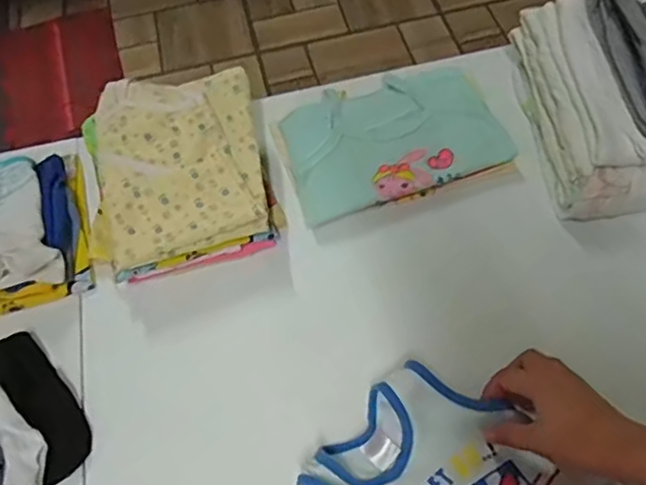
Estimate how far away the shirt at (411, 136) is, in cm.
68.8
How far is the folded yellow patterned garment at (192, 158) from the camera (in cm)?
61.6
